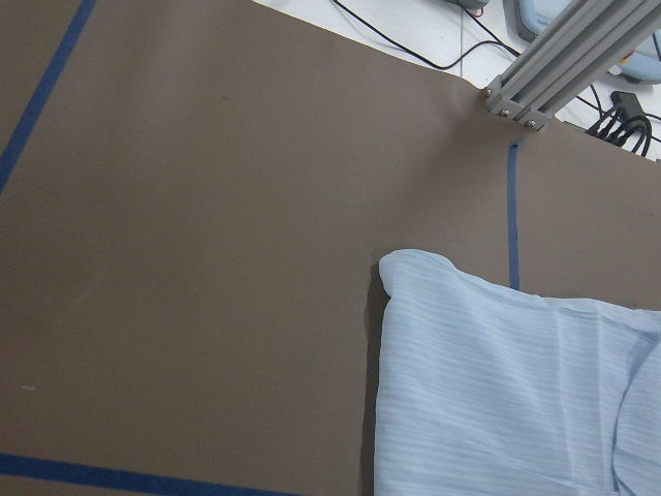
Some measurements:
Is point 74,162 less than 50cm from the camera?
Yes.
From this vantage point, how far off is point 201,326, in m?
Point 201,326 sits about 0.316m away.
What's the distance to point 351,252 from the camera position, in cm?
37.5cm from the camera.
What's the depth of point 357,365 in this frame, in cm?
I'd estimate 34.3cm.
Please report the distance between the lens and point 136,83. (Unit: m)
The camera is 0.367m from point 136,83.
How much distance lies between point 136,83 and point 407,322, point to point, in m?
Estimated: 0.276m.
